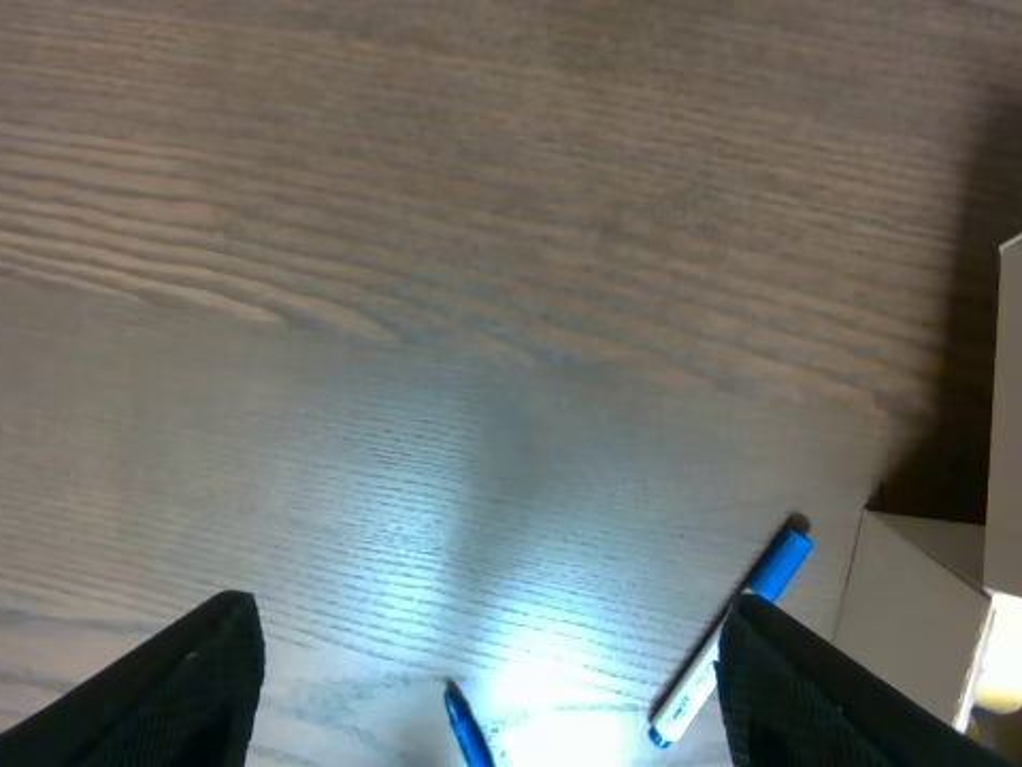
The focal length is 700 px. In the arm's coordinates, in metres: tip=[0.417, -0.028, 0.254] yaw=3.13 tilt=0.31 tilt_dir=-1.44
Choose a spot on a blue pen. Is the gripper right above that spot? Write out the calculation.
Blue pen: pixel (458, 706)
Where the gripper would land: (506, 375)
Offset right in the picture ~ -0.024 m
Offset up in the picture ~ -0.187 m
Picture right, in the arm's axes = (cos(yaw), sin(yaw)) = (cos(3.13), sin(3.13)) = (-1.000, 0.012)
Picture up, in the arm's axes = (-sin(yaw), cos(yaw)) = (-0.012, -1.000)
Move = offset right * picture right + offset up * picture up = -0.024 * (-1.000, 0.012) + (-0.187) * (-0.012, -1.000) = (0.026, 0.187) m
Target = tip + move = (0.417, -0.028) + (0.026, 0.187) = (0.443, 0.159) m
Length of the move = sqrt(0.026**2 + 0.187**2) = 0.189 m
Lined up (within 0.02 m)? 0.189 >= 0.02, so no
